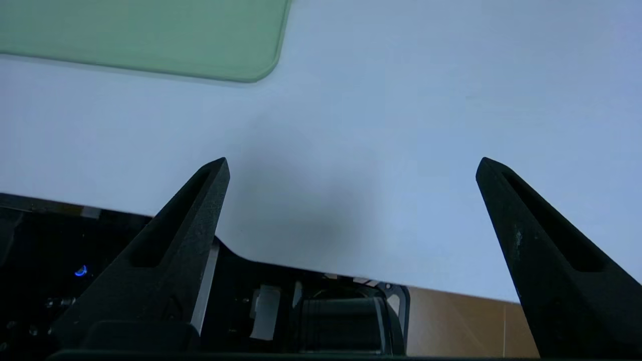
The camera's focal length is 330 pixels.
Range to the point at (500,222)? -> 10.2 centimeters
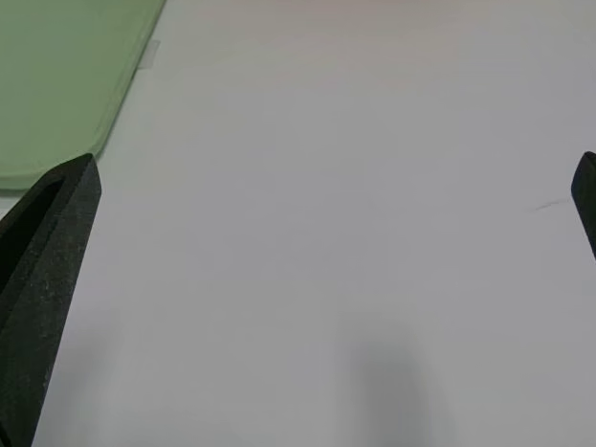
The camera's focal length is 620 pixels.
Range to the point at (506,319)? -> 22.6 centimeters
